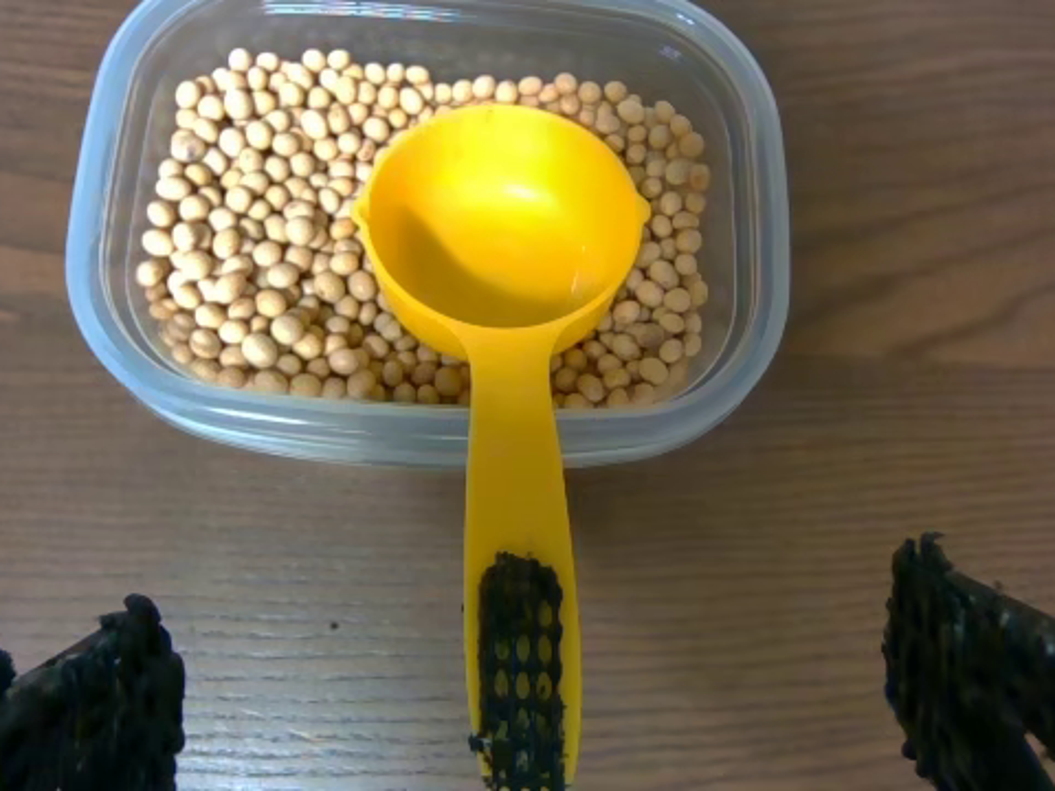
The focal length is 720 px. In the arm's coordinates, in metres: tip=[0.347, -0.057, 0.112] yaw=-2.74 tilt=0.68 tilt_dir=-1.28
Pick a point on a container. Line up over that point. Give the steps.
Container: pixel (647, 42)
Where the gripper would land: (483, 629)
Offset right in the image ~ 0.040 m
Offset up in the image ~ 0.144 m
Image right, in the arm's axes = (cos(yaw), sin(yaw)) = (cos(-2.74), sin(-2.74)) = (-0.920, -0.391)
Image up, in the arm's axes = (-sin(yaw), cos(yaw)) = (0.391, -0.920)
Move = offset right * image right + offset up * image up = 0.040 * (-0.920, -0.391) + 0.144 * (0.391, -0.920) = (0.020, -0.148) m
Goal = tip + move = (0.347, -0.057) + (0.020, -0.148) = (0.367, -0.205) m
Length of the move = sqrt(0.020**2 + (-0.148)**2) = 0.149 m
Lined up already (within 0.02 m)? 0.149 >= 0.02, so no
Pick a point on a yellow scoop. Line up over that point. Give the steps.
Yellow scoop: pixel (500, 209)
Where the gripper would land: (483, 629)
Offset right in the image ~ 0.004 m
Offset up in the image ~ 0.104 m
Image right, in the arm's axes = (cos(yaw), sin(yaw)) = (cos(-2.74), sin(-2.74)) = (-0.920, -0.391)
Image up, in the arm's axes = (-sin(yaw), cos(yaw)) = (0.391, -0.920)
Move = offset right * image right + offset up * image up = 0.004 * (-0.920, -0.391) + 0.104 * (0.391, -0.920) = (0.037, -0.097) m
Goal = tip + move = (0.347, -0.057) + (0.037, -0.097) = (0.384, -0.154) m
Length of the move = sqrt(0.037**2 + (-0.097)**2) = 0.104 m
Lined up already (within 0.02 m)? 0.104 >= 0.02, so no
